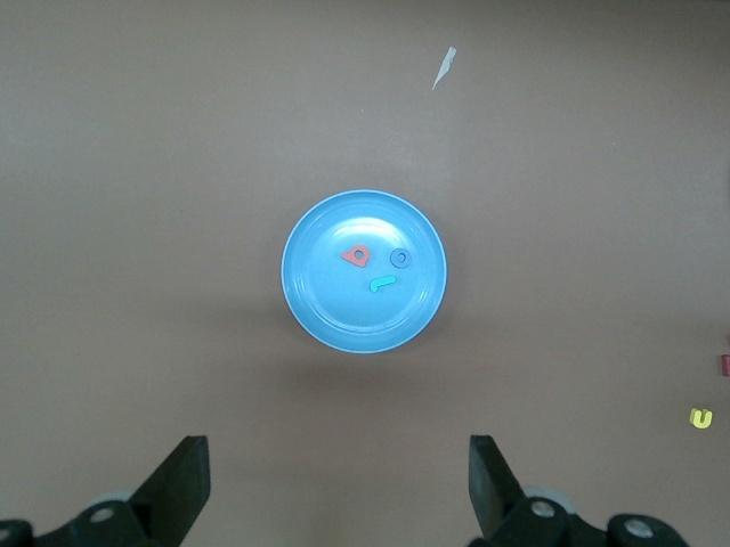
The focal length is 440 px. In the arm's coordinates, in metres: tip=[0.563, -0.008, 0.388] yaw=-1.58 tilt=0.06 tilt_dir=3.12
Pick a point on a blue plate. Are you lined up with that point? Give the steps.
Blue plate: at (363, 262)
Where the gripper would land: (360, 281)
Offset right in the picture ≈ 0.004 m
Offset up in the picture ≈ 0.023 m
Picture right, in the arm's axes = (cos(yaw), sin(yaw)) = (cos(-1.58), sin(-1.58)) = (-0.009, -1.000)
Picture up, in the arm's axes = (-sin(yaw), cos(yaw)) = (1.000, -0.009)
Move = offset right * picture right + offset up * picture up = 0.004 * (-0.009, -1.000) + 0.023 * (1.000, -0.009) = (0.023, -0.004) m
New position = tip + move = (0.563, -0.008) + (0.023, -0.004) = (0.586, -0.012) m
Distance to move = sqrt(0.023^2 + (-0.004)^2) = 0.023 m
Lined up (within 0.02 m)? 0.023 >= 0.02, so no
